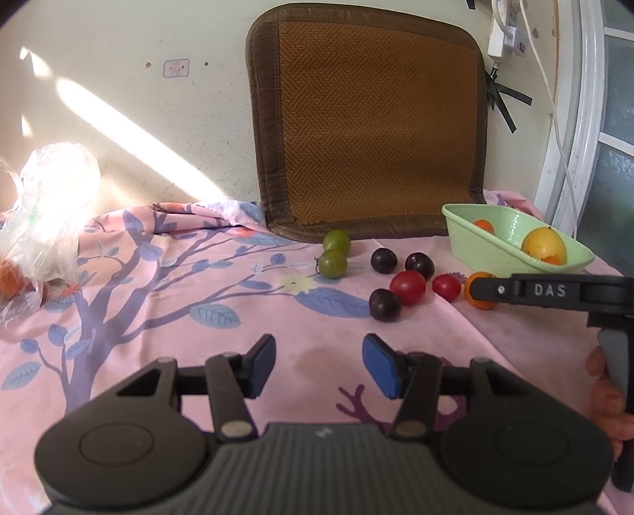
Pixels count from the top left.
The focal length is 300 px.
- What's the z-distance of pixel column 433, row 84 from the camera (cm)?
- Approximately 35.8 centimeters
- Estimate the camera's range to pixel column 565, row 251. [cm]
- Approximately 26.9 centimeters
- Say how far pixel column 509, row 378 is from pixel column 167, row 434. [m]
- Approximately 0.098 meters
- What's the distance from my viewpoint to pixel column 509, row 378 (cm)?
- Approximately 7.7 centimeters
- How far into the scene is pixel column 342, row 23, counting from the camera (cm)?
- Approximately 28.3 centimeters
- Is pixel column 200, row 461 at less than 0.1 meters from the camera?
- Yes
